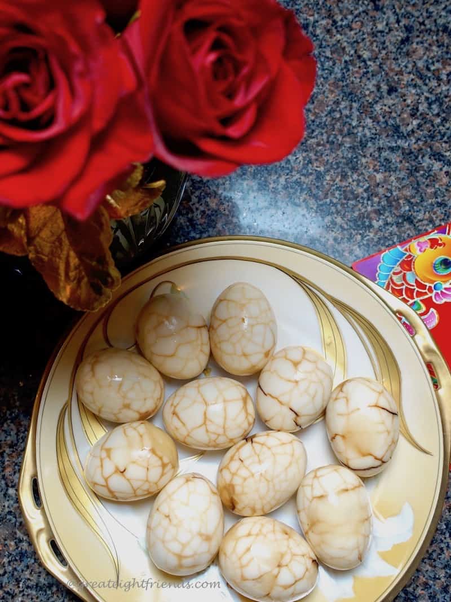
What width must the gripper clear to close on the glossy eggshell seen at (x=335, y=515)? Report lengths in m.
About 0.039 m, judging by the image.
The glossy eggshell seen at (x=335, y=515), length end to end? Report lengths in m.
0.057 m.
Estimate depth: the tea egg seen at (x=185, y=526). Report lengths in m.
Estimated at 0.488 m.
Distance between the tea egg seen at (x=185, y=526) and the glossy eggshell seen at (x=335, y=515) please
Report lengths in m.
0.081 m or so.
